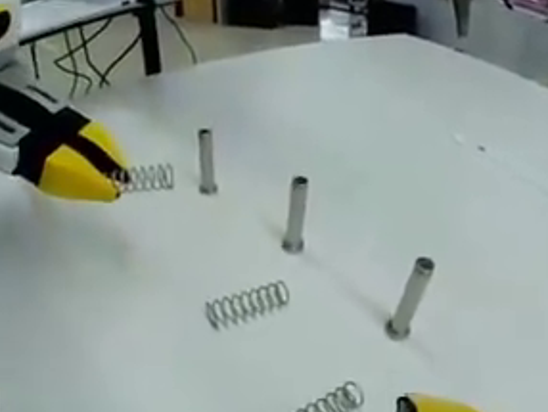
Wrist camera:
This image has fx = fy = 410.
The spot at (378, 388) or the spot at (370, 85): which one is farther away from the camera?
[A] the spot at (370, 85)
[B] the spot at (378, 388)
A
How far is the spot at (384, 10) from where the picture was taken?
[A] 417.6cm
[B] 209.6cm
A
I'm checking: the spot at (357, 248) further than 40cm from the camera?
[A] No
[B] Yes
A
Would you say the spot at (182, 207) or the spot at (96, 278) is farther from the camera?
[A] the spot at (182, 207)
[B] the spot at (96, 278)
A
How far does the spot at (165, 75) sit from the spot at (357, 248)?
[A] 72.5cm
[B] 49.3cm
B
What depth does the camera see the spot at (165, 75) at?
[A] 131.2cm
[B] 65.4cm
B
